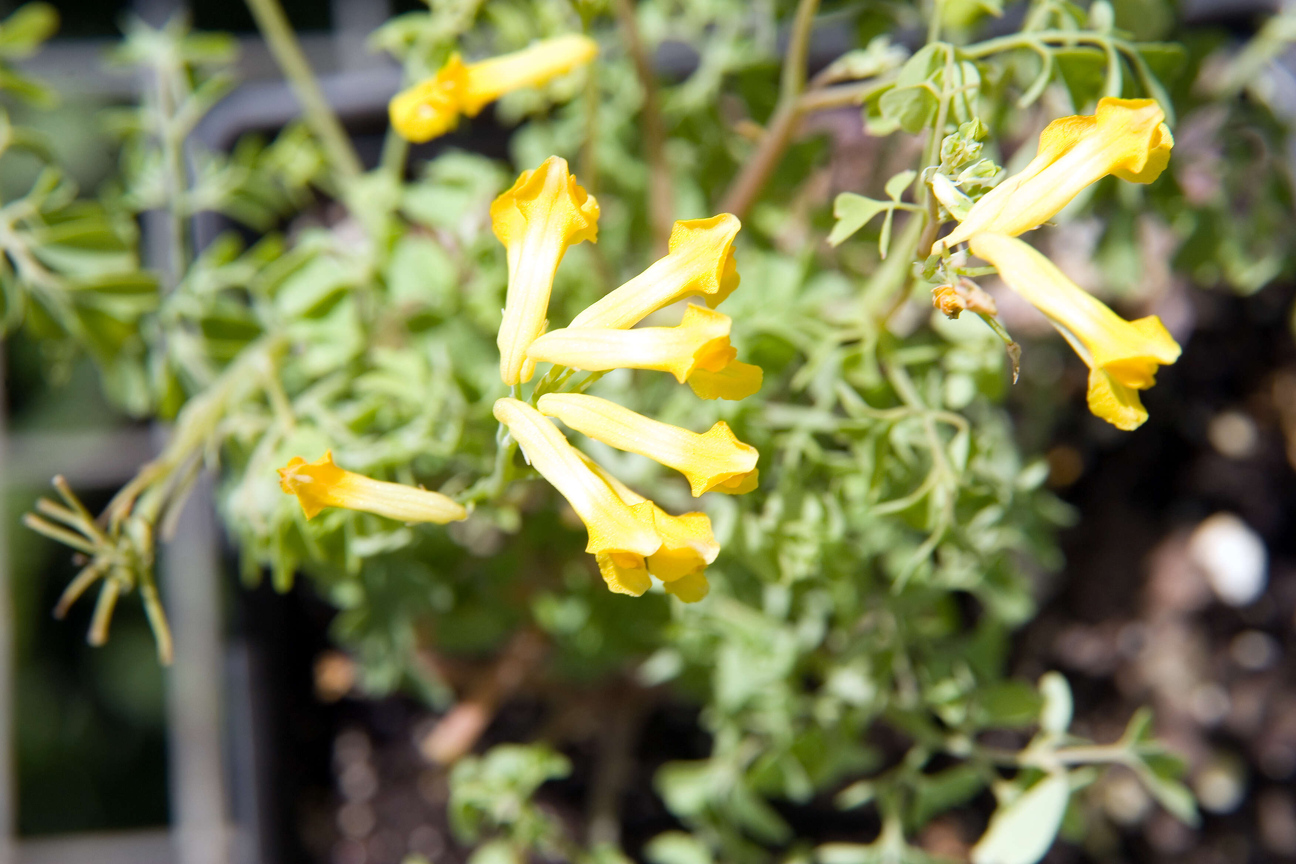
the yellow flower at pixel [658, 351] distance from viewpoint	9.4 cm.
straight-line distance the flower tube at pixel [1073, 167] to the yellow flower at pixel [658, 351]	3.1 cm.
measured depth of the flower tube at pixel [1073, 167]	9.5 cm.
estimated depth of point [466, 423]	12.7 cm.
point [422, 380] camera depth	13.3 cm.
